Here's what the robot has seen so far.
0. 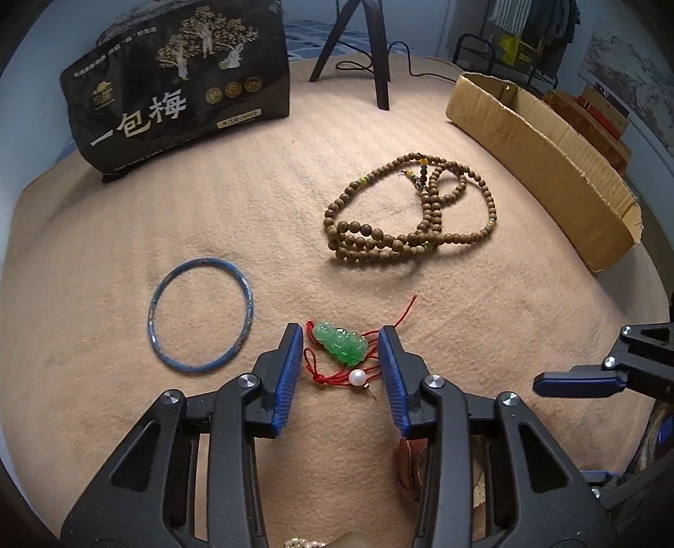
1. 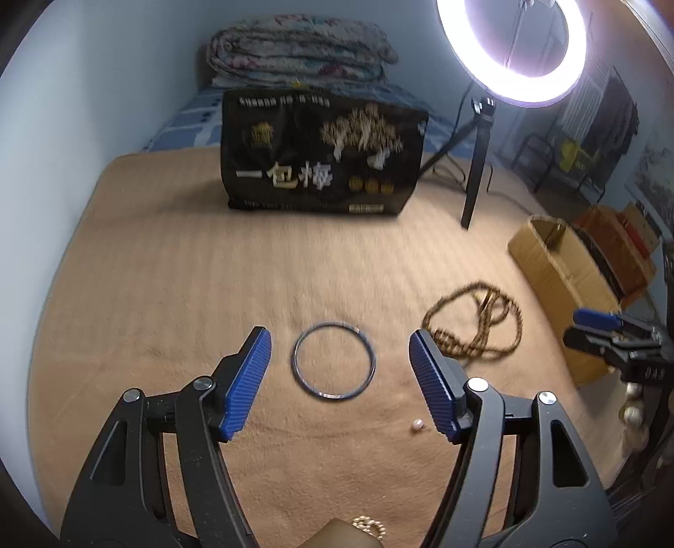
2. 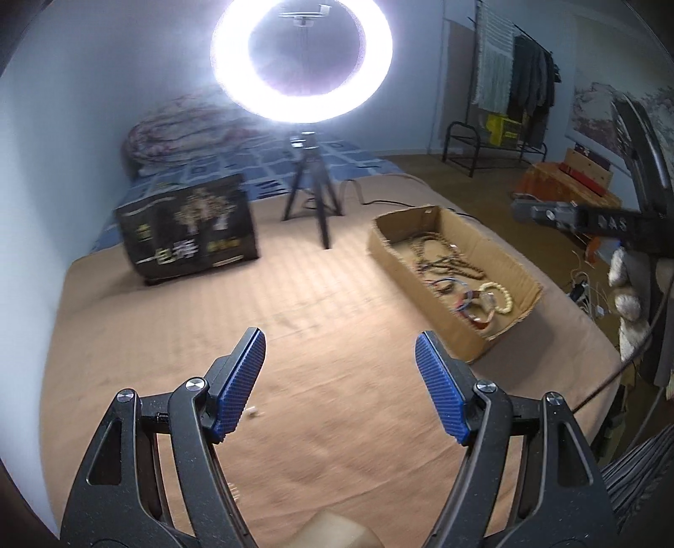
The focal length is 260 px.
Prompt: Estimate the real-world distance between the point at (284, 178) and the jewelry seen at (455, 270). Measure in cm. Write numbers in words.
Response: fifty-five centimetres

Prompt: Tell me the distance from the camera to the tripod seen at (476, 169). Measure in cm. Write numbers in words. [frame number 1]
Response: thirty-three centimetres

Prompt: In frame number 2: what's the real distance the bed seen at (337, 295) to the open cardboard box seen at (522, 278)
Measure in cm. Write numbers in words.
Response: twenty-nine centimetres

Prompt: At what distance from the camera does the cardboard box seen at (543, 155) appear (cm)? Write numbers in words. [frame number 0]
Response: sixteen centimetres

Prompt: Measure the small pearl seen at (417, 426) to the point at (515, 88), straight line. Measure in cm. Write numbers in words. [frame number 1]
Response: forty-two centimetres

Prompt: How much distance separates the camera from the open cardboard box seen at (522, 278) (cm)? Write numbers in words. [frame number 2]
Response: thirty-three centimetres

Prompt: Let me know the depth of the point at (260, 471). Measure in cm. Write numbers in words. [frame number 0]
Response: nine centimetres

